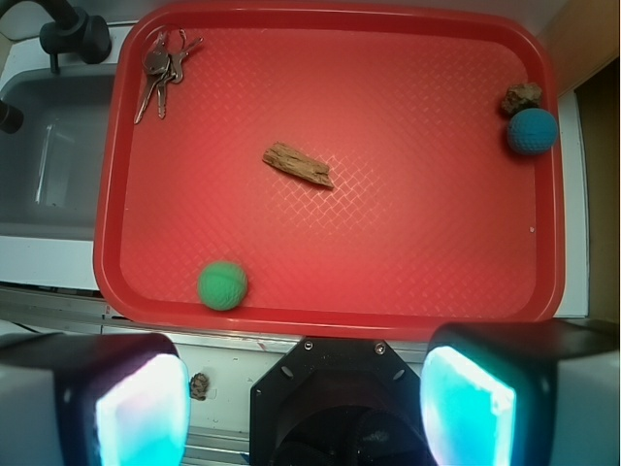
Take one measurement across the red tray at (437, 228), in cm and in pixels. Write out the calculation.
Actual span ≈ 43.8 cm
Edge pixels: (105, 158), (561, 181)
Apparent span = √((561 − 105)² + (181 − 158)²) = 457 px
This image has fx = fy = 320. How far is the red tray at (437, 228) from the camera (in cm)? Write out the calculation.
Distance = focal length × actual span / apparent span = 320 × 43.8 / 457 = 30.7 cm
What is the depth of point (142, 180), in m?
0.31
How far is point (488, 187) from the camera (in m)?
0.30
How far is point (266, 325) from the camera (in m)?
0.28
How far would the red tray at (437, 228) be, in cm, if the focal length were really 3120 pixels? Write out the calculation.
Distance = focal length × actual span / apparent span = 3120 × 43.8 / 457 = 299.0 cm
